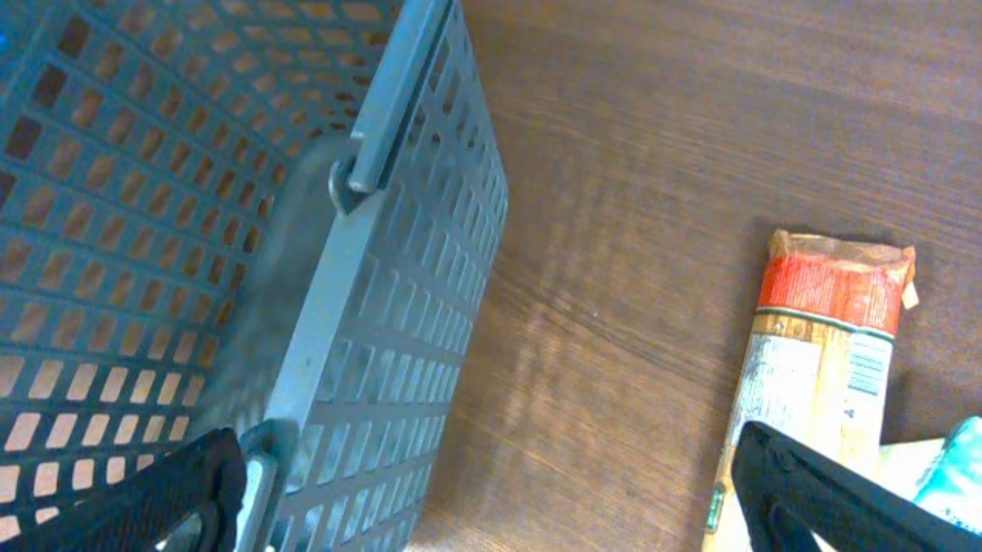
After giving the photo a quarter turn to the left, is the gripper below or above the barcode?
Below
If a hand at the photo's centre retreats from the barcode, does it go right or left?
Left
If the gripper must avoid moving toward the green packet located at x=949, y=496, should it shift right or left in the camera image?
Left
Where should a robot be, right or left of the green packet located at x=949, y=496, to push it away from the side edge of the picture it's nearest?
Right
